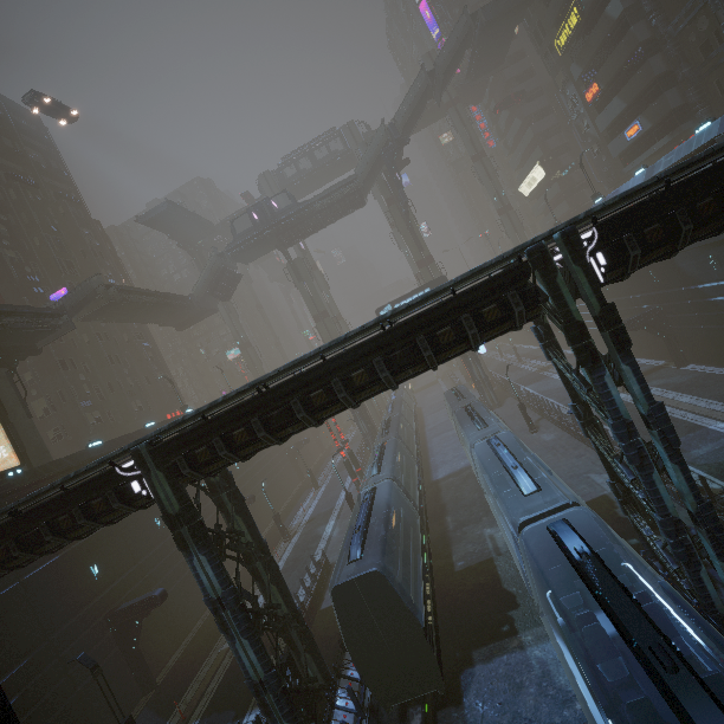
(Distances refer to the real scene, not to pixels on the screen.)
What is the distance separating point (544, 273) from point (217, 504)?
1398 centimetres

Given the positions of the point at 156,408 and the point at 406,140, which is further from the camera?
the point at 156,408

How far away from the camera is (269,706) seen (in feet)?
40.5

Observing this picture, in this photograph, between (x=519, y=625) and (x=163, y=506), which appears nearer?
(x=163, y=506)

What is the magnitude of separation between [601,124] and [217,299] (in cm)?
4879

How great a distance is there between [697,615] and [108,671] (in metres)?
26.2

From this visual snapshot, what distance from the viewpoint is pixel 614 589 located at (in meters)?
7.26

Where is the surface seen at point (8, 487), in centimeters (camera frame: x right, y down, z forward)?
(-1862, 664, 2038)

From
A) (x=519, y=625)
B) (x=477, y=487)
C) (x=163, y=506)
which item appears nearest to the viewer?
(x=163, y=506)

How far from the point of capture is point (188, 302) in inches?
1849

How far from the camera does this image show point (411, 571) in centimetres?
1571

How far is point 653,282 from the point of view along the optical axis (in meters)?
27.5

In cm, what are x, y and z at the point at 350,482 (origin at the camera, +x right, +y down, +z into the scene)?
(-115, 1267, 4019)

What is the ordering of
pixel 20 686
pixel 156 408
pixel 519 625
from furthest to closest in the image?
1. pixel 156 408
2. pixel 20 686
3. pixel 519 625

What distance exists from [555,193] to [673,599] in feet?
205

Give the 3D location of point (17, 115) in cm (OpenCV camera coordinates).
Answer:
(-4602, -3297, 5091)

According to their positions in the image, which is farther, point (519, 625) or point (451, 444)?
point (451, 444)

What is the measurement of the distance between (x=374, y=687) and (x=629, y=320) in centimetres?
2840

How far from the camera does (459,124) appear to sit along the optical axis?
187 feet

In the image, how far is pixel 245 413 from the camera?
1108 cm

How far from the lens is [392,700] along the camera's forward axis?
13.3 meters

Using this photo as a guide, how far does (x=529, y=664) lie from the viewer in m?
13.6

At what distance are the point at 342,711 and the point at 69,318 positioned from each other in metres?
30.2
